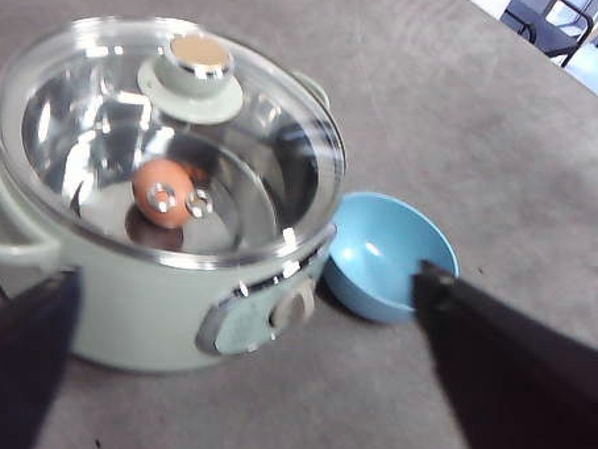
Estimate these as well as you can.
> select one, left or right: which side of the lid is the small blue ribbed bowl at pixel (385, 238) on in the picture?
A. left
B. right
B
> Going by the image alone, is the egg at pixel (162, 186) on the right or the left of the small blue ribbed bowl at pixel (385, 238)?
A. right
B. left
B
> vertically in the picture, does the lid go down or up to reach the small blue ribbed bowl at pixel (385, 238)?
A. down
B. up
A
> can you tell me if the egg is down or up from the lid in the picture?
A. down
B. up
A
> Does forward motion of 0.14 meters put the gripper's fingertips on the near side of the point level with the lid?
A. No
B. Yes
B
